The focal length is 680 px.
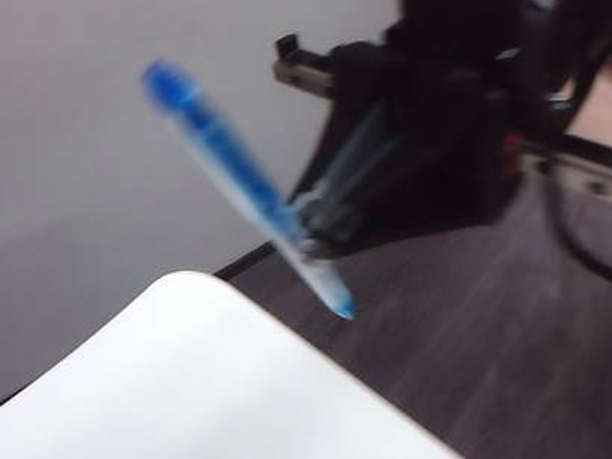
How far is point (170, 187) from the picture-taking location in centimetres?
116.2

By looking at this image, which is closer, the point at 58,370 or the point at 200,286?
the point at 58,370

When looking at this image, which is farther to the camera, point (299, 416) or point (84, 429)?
point (299, 416)

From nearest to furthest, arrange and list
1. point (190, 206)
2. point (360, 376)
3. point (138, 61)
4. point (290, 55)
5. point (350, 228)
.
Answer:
point (350, 228) < point (290, 55) < point (138, 61) < point (190, 206) < point (360, 376)

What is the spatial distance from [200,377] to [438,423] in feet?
3.281

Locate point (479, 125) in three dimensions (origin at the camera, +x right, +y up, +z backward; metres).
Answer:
(0.059, 0.035, -0.233)

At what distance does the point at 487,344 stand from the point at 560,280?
580 mm

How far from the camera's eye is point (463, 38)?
0.817ft

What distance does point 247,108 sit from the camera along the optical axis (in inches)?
47.15

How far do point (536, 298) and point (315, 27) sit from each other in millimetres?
1188

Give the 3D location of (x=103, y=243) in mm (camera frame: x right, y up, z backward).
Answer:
(-327, -23, -1092)

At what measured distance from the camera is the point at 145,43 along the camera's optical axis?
2.949 feet

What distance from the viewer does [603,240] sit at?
2.635 m

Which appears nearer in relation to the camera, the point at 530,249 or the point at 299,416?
the point at 299,416

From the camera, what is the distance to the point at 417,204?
0.250m

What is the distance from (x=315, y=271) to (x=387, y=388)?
1.276 meters

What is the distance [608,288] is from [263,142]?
4.891 feet

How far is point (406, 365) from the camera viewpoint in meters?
1.550

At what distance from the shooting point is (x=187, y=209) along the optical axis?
125.1cm

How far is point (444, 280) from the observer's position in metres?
1.909

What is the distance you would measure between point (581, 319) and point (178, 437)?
179.5 cm

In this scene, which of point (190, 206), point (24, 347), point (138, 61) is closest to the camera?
point (138, 61)

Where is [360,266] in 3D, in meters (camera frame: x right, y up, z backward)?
(0.145, -0.098, -1.802)
